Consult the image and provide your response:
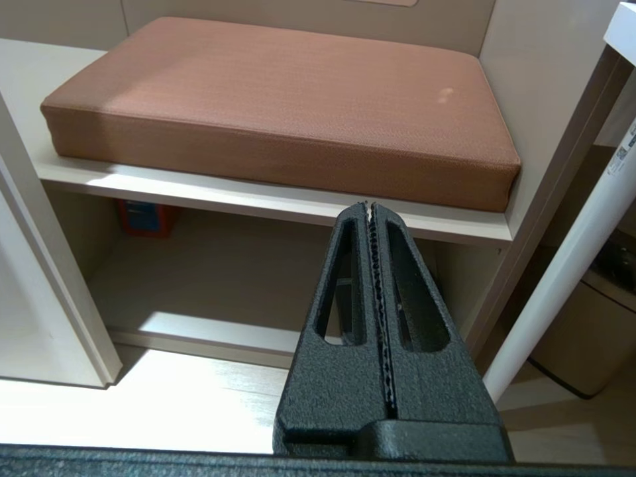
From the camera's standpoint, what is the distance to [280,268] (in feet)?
3.261

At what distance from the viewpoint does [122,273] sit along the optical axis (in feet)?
3.157

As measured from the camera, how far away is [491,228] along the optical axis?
60.5 cm

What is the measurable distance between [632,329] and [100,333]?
37.09 inches

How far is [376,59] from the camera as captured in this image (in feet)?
2.648

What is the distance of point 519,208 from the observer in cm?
57.7

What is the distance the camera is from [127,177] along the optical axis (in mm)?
640

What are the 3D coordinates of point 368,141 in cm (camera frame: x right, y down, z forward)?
(6.8, -13.3, 58.8)

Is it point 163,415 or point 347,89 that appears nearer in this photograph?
point 347,89

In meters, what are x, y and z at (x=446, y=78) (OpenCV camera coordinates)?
(0.228, -0.285, 0.760)

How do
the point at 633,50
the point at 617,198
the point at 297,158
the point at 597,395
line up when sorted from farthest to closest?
the point at 597,395
the point at 297,158
the point at 617,198
the point at 633,50

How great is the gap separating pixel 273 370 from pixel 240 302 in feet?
0.524

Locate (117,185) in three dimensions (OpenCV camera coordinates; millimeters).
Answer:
(-292, -77, 628)

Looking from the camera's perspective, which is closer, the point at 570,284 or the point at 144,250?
the point at 570,284

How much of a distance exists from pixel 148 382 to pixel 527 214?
745mm

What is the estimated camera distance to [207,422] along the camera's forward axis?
31.45 inches

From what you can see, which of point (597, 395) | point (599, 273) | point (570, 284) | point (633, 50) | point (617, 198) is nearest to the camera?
point (633, 50)

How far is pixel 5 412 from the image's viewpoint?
78.9 centimetres

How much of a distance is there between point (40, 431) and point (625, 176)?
0.969 metres

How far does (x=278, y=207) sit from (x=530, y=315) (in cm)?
37.9

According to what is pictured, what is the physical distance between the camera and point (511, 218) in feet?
1.967

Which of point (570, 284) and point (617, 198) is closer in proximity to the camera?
point (617, 198)

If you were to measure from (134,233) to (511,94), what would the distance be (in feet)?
2.825
